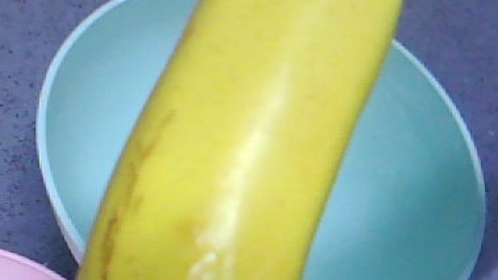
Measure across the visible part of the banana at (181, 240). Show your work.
Real size ≈ 3.6 cm
Opposite edges: (97, 219), (302, 271)
Size in pixels = √((302 - 97)² + (271 - 219)²) = 211 px
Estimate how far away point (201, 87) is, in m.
0.108
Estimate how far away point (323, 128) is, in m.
0.110
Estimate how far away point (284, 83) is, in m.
0.107
